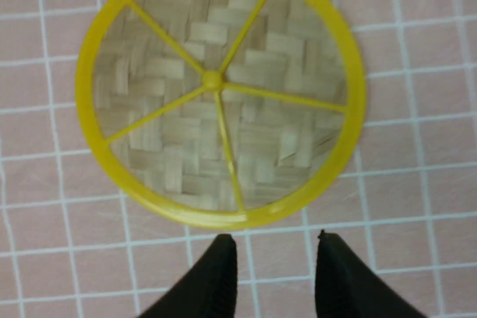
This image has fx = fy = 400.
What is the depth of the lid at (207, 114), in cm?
29.8
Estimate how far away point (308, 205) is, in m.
0.310
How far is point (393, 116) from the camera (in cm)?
30.8
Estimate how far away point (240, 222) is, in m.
0.293
